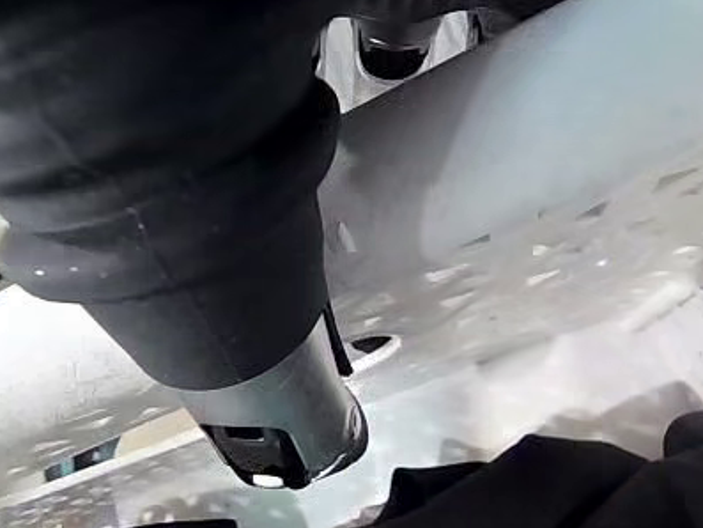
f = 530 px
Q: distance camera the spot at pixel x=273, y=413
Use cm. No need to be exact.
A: 8 cm
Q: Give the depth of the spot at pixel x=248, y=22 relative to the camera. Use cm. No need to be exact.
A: 5 cm
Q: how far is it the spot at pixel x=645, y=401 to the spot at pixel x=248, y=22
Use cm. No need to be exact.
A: 24 cm
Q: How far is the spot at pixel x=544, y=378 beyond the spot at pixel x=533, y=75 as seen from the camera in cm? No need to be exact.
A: 17 cm
